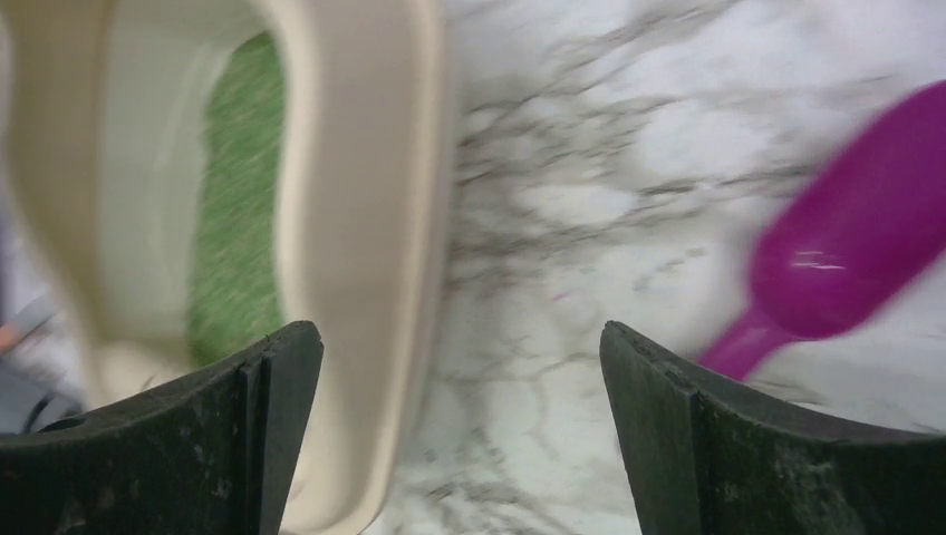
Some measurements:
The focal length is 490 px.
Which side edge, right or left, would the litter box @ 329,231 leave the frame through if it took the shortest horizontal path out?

Left.

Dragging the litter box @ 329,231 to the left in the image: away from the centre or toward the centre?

Away from the centre.

